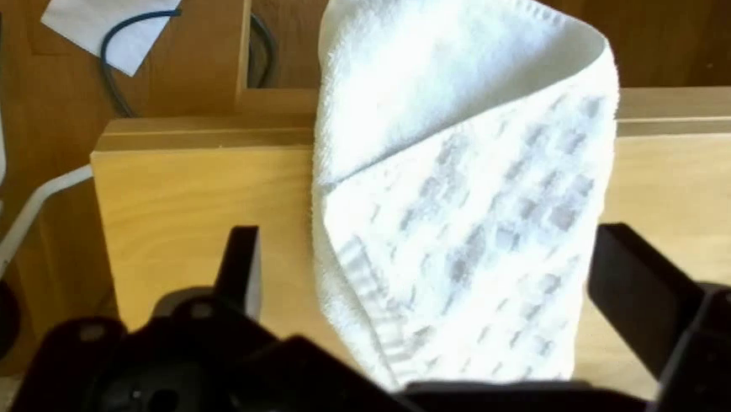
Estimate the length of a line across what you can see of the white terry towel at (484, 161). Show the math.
True size: about 14.0 cm
Edge pixels: (315, 155), (610, 167)
Apparent size = sqrt((610 - 315)^2 + (167 - 155)^2) = 295 px
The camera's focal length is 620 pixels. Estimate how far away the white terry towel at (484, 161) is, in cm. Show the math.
Depth = focal length * true size / apparent size = 620 * 14.0 / 295 = 29.4 cm
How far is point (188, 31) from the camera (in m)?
0.490
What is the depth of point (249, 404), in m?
0.093
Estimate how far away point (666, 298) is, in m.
0.127
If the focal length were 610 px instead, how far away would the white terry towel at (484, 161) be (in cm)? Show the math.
Depth = focal length * true size / apparent size = 610 * 14.0 / 295 = 28.9 cm
